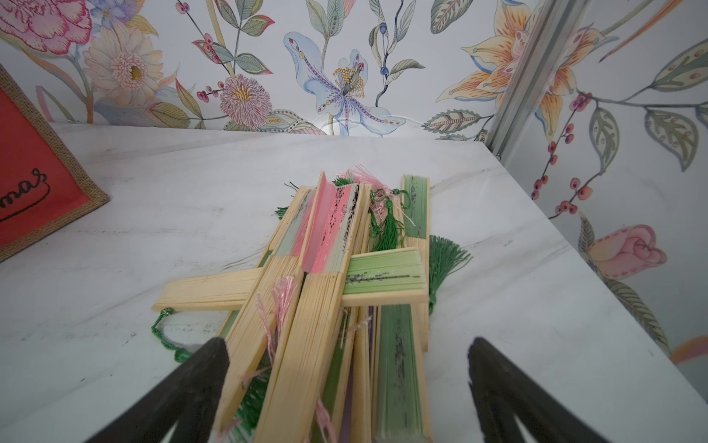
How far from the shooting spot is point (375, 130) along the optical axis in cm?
46.7

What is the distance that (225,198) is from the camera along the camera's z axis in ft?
0.993

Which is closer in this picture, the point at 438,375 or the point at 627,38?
the point at 438,375

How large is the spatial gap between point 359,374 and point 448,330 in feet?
0.290

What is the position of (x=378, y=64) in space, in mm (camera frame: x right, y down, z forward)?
(54, -229, 408)

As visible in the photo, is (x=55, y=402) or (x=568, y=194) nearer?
(x=55, y=402)

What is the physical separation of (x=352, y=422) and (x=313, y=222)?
133 mm

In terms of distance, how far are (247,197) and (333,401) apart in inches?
9.27

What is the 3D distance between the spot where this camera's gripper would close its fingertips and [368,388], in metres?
0.071

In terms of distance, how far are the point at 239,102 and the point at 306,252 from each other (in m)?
0.368

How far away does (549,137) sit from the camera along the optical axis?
0.381m

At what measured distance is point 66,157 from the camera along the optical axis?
25.0 centimetres

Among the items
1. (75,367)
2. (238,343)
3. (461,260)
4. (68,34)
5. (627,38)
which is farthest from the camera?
(68,34)

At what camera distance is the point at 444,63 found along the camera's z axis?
15.71 inches

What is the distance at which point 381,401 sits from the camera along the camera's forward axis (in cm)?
15.0

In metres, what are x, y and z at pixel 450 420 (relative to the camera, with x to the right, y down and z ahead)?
(0.066, 0.123, 0.157)

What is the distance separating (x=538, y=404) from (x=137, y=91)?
61.3 cm

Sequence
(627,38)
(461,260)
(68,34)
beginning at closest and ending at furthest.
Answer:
(461,260), (627,38), (68,34)

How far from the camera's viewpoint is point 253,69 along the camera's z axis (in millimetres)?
418

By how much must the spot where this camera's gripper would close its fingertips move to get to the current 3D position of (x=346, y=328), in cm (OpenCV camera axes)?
(0.0, 2.1, 7.0)

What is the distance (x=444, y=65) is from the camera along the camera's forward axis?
401 millimetres

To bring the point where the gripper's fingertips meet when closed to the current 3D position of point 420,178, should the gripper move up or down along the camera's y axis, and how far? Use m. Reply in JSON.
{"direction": "up", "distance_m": 0.095}

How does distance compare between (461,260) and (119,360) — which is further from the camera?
(461,260)

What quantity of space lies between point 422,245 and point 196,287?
0.207m

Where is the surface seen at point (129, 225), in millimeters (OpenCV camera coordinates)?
(-230, 12, 262)

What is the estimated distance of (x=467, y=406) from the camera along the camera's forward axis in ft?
0.534

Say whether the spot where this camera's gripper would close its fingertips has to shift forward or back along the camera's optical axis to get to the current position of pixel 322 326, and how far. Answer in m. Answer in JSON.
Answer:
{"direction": "forward", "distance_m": 0.047}
